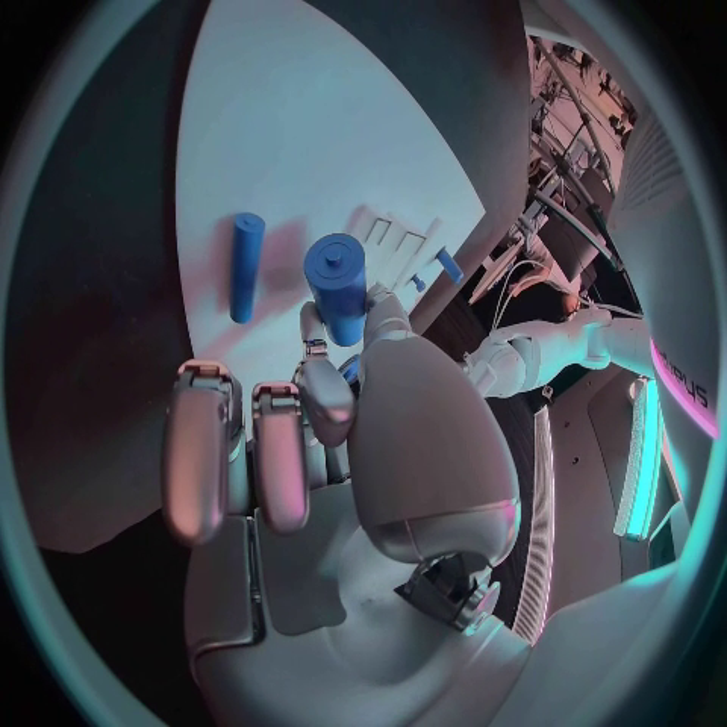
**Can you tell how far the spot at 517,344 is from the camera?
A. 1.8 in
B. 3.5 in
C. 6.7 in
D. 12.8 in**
D

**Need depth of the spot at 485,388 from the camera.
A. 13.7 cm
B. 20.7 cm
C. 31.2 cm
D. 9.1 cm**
C

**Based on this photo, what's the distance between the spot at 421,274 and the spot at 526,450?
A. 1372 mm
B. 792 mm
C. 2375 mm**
C

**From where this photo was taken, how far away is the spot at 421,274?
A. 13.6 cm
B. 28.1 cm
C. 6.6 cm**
B

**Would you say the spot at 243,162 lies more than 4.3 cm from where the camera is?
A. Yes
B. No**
A

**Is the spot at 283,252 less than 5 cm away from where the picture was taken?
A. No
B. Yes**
A

